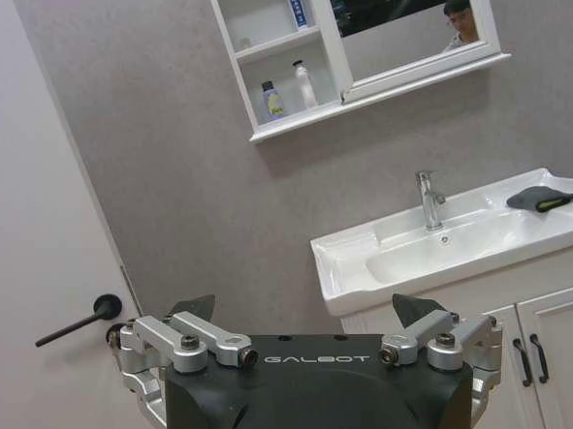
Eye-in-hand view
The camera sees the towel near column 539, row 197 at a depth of 85 cm.
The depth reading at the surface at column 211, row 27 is 86 cm.
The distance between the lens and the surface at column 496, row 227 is 87 cm.
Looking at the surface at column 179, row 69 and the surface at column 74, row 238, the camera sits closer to the surface at column 74, row 238.
